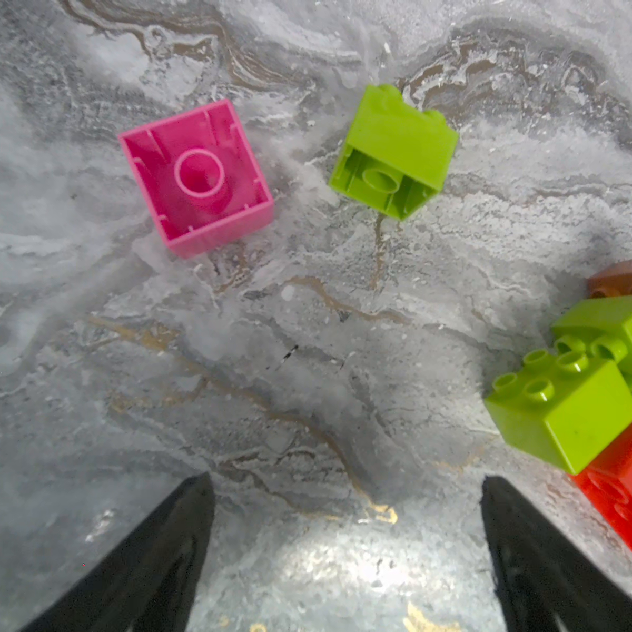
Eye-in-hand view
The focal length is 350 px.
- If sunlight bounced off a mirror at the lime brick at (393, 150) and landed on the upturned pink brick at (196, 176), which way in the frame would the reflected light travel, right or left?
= left
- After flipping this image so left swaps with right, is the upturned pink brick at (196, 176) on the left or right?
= right
